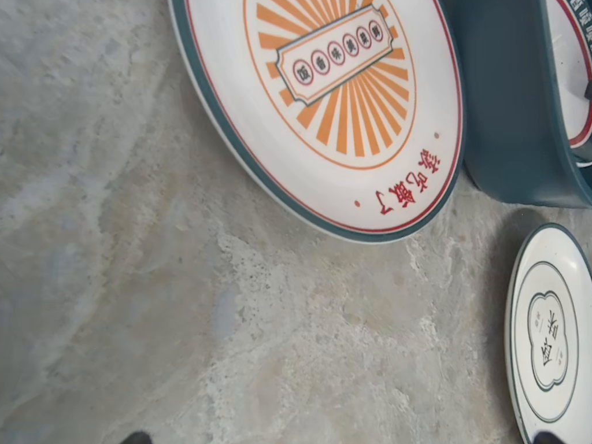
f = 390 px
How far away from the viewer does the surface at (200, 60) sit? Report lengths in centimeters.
Close to 14.4 cm.
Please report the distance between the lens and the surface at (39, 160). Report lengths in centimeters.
It's roughly 12.9 cm from the lens.
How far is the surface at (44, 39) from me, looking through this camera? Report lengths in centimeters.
Somewhere near 13.4 cm.
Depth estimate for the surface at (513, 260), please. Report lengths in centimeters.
Around 28.2 cm.
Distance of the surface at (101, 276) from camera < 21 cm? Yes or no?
Yes.
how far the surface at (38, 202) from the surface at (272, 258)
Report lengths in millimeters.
~80 mm
